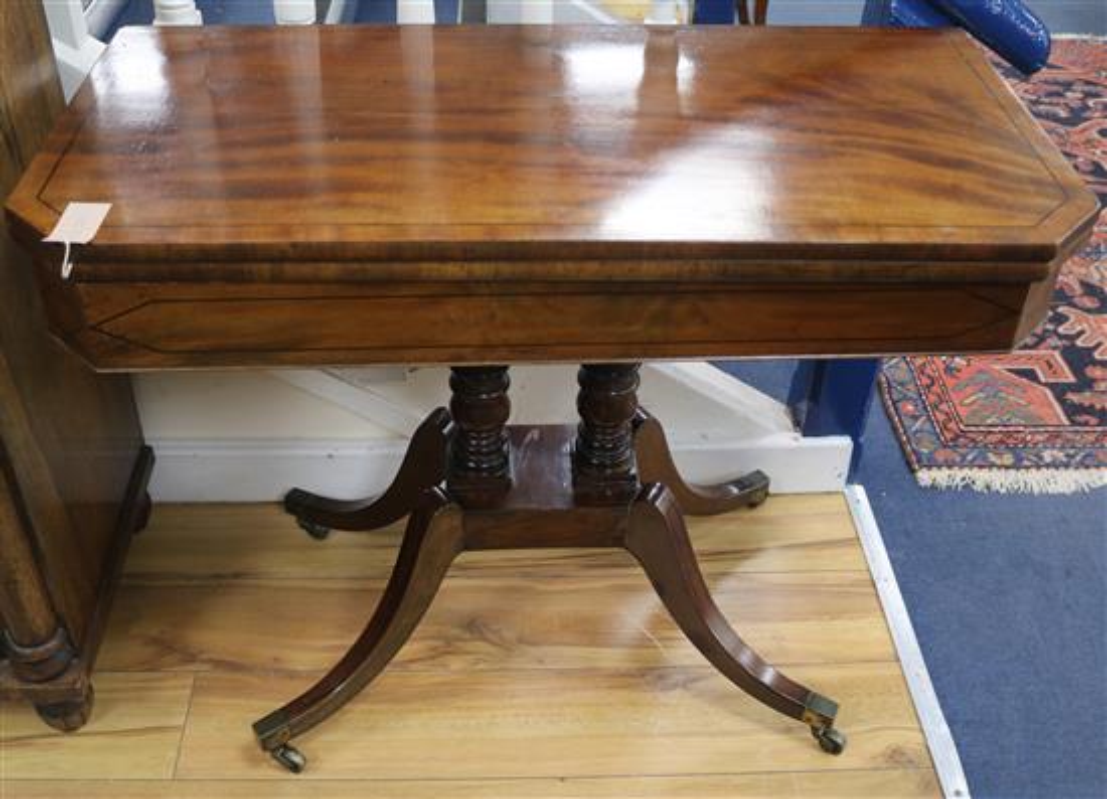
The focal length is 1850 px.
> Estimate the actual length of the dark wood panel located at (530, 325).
Approximately 0.8 metres.
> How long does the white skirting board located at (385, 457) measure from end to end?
Approximately 0.8 metres.
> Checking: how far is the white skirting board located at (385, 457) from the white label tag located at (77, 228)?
Approximately 0.8 metres.
